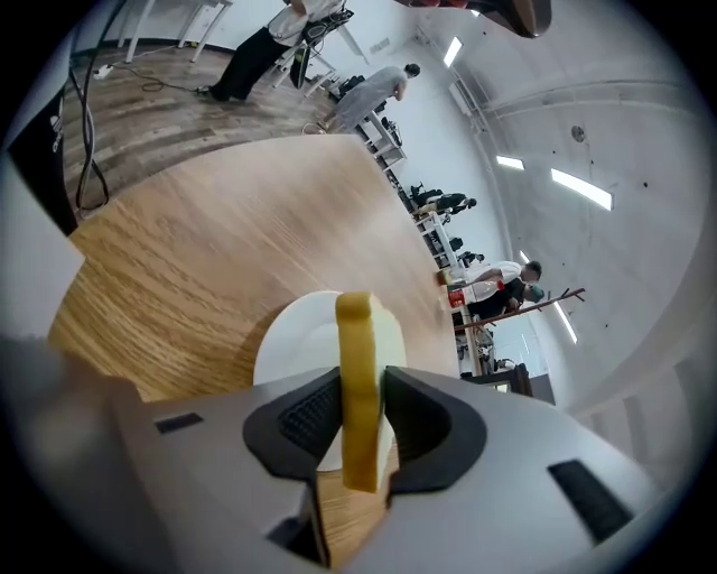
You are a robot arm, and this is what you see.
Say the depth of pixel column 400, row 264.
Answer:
426 millimeters
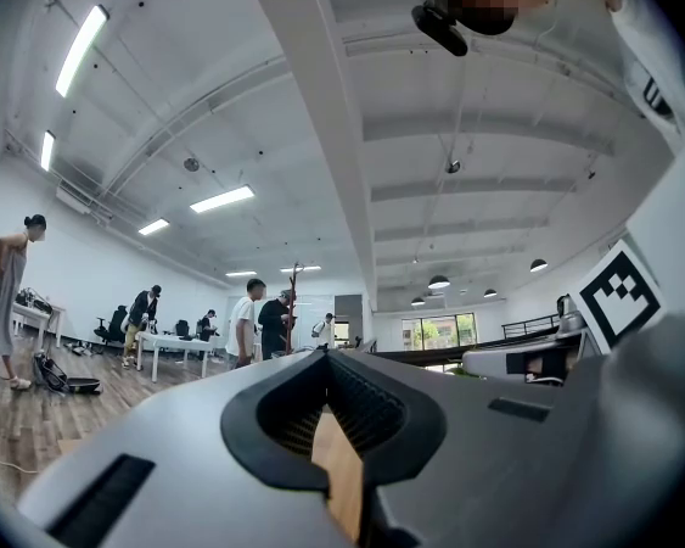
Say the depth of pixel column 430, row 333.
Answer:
6224 millimeters
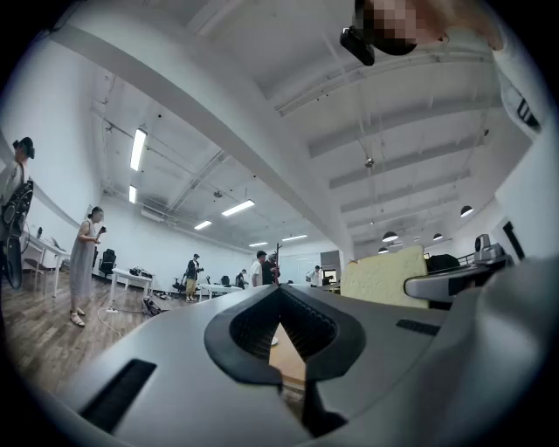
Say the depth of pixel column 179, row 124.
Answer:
1869 millimeters
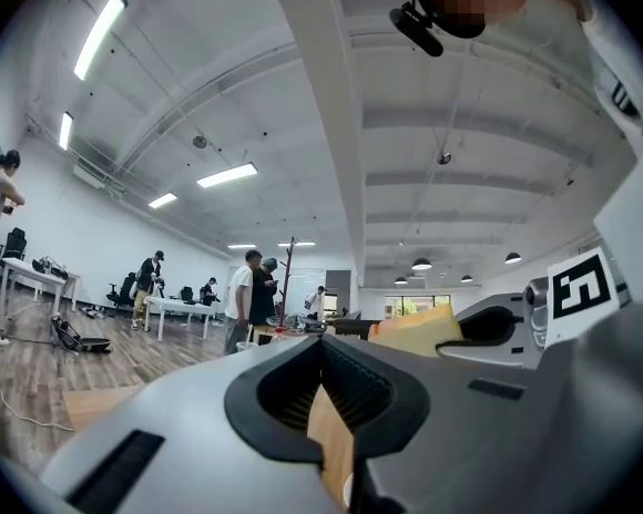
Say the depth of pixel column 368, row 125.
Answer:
2102 millimeters
